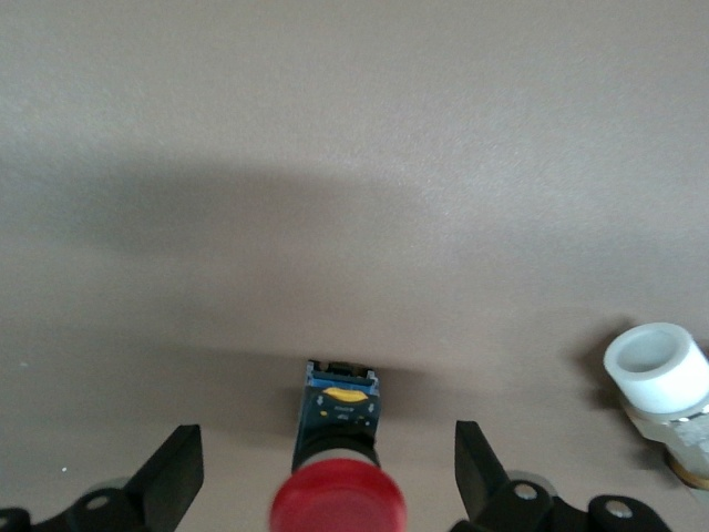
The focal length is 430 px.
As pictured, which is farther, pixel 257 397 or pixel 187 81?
pixel 257 397

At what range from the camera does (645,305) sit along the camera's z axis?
0.643 ft

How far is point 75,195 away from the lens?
0.562 ft

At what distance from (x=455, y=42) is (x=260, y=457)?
19.8 cm

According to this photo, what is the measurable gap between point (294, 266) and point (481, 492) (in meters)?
0.109

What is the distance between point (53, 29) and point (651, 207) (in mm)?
252

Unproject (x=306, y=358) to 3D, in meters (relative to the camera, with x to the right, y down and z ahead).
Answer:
(-0.023, 0.039, 0.191)

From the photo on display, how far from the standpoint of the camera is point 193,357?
0.187 meters

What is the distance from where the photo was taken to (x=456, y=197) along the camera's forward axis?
0.181 metres

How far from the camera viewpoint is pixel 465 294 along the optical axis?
190 mm

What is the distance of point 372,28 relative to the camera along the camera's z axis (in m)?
0.166

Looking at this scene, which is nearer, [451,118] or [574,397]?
[451,118]

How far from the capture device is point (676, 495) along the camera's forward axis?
21.7 cm

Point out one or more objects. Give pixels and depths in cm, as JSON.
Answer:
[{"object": "red button", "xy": [337, 512], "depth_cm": 11.5}]

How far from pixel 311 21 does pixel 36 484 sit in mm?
234

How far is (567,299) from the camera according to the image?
0.193m

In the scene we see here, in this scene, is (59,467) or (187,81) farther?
(59,467)

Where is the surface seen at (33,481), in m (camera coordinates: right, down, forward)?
(-0.147, 0.096, 0.194)
